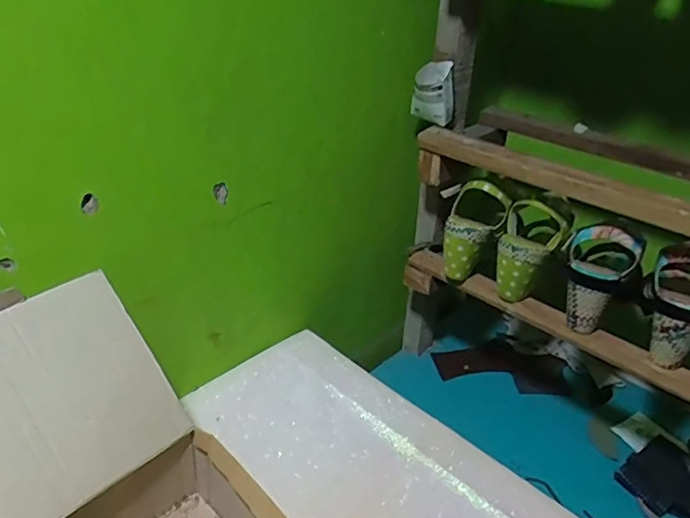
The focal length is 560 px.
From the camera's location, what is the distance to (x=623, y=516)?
747 millimetres

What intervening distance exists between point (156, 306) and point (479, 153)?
0.44 m

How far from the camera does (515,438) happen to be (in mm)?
854

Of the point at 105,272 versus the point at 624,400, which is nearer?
the point at 105,272

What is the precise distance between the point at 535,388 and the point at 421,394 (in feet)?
0.66

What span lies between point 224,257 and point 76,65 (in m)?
0.28

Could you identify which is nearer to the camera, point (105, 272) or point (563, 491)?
point (105, 272)

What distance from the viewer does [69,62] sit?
473 mm

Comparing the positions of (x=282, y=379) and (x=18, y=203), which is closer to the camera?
(x=18, y=203)

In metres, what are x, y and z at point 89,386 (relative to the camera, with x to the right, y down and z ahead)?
(-0.239, 0.119, 0.520)

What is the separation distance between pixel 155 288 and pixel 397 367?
467 mm

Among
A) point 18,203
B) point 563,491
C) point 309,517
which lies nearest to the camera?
point 18,203

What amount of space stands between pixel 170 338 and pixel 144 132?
0.25 metres

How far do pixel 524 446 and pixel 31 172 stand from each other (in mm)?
742

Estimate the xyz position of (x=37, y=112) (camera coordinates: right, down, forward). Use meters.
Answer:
(-0.261, -0.124, 0.471)

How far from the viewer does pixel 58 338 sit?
522 mm

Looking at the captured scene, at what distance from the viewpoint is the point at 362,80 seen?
76.6cm

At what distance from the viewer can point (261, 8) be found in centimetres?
58.1

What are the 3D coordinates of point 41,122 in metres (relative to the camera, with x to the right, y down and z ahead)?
(-0.259, -0.117, 0.476)

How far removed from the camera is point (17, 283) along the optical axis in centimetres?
51.1

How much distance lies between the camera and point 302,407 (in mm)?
722

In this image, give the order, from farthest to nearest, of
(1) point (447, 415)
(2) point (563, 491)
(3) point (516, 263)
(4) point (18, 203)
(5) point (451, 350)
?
(5) point (451, 350), (1) point (447, 415), (2) point (563, 491), (3) point (516, 263), (4) point (18, 203)

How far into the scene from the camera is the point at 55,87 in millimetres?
473
